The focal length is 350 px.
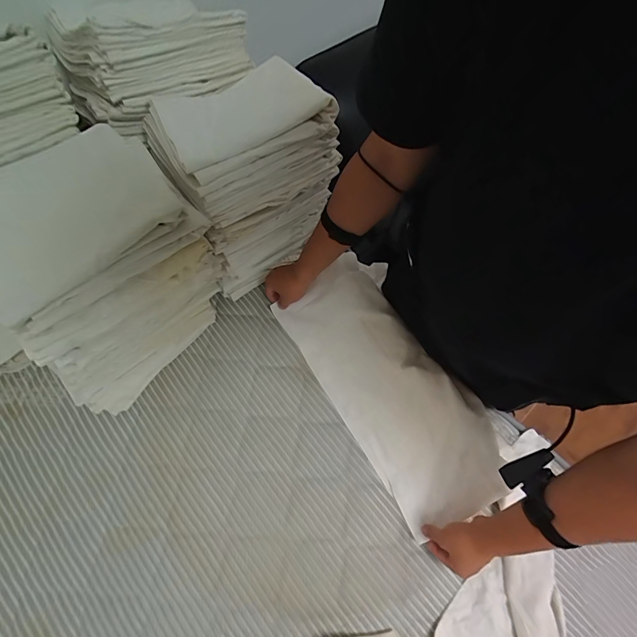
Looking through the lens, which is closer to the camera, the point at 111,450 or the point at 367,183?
the point at 367,183

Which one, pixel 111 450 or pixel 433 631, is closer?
pixel 433 631

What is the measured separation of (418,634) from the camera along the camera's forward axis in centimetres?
57.2

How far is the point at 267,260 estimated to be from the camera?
758 millimetres

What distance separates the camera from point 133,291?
50.5 cm

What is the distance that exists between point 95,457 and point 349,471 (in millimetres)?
465

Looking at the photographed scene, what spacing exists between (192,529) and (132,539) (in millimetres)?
97

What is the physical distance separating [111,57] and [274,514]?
0.768 metres

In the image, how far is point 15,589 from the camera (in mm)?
566

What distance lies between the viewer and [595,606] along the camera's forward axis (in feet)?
1.982

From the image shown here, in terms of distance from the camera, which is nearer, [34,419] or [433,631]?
[433,631]

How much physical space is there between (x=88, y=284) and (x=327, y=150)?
0.434 meters

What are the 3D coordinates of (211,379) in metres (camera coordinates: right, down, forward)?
(-0.214, 0.123, 0.710)

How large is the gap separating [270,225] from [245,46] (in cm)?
31.3

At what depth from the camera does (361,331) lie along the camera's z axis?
704mm

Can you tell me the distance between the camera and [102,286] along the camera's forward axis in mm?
475

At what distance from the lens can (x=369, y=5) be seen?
2.896ft

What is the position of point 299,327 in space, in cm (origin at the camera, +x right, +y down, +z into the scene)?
(-4.0, 1.9, 73.5)

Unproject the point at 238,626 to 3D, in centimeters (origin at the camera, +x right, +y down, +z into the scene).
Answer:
(-13.0, 50.3, 57.9)

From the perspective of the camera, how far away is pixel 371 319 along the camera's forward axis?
2.296 feet

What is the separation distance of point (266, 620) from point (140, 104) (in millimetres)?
867
